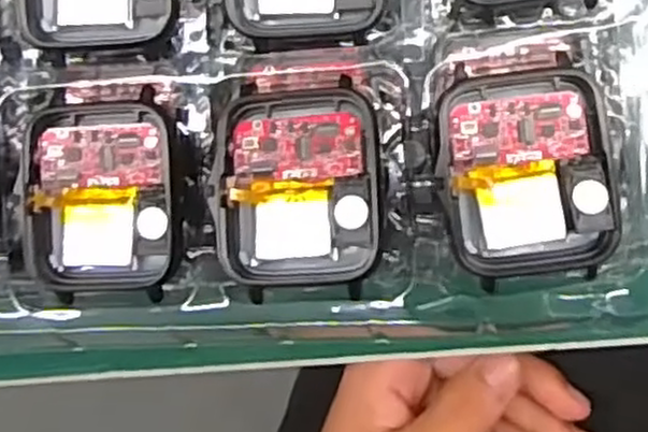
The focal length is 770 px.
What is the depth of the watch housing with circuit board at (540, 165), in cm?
17.2
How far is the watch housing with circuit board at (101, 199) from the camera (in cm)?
17.7
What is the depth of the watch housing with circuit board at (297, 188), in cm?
17.3
